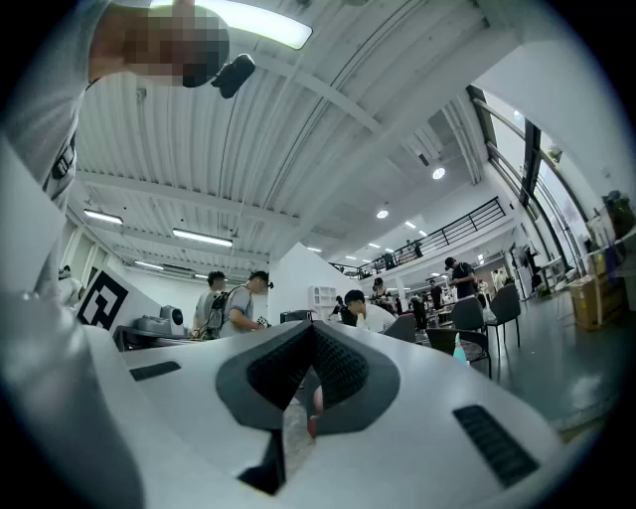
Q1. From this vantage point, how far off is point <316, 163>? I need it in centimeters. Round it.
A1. Roughly 174 cm from the viewpoint.

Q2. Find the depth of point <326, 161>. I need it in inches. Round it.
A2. Point <326, 161> sits about 68 in away.

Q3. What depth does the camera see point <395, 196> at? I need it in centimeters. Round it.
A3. I'd estimate 601 cm.

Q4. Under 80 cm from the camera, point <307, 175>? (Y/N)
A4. N

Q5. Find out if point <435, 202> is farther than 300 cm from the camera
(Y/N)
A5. Y

